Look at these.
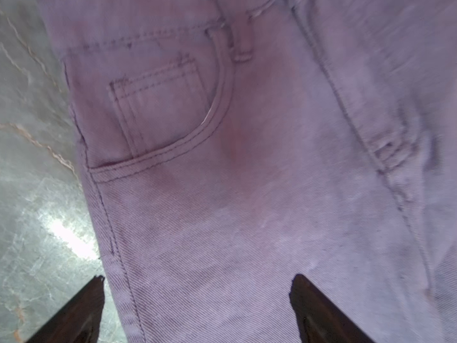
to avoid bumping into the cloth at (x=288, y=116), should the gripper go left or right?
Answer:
left
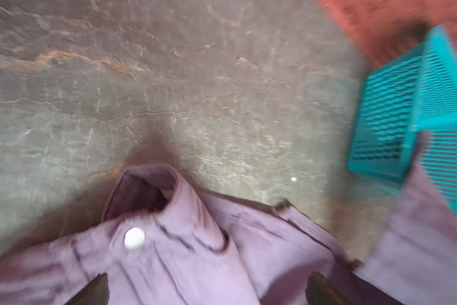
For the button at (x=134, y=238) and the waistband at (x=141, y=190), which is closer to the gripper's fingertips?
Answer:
the button
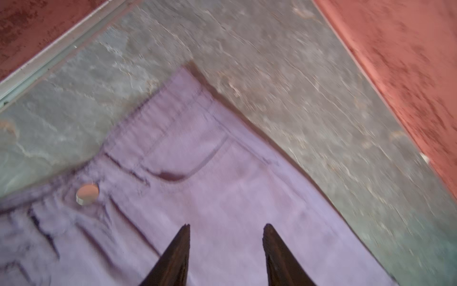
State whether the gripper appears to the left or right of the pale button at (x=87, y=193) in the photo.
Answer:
right
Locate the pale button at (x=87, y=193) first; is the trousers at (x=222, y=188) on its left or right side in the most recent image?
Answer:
right
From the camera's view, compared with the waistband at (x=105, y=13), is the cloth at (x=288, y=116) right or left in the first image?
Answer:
right
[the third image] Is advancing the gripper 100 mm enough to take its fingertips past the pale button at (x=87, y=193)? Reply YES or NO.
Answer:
YES
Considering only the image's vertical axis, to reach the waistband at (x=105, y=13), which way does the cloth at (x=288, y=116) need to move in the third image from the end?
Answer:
up
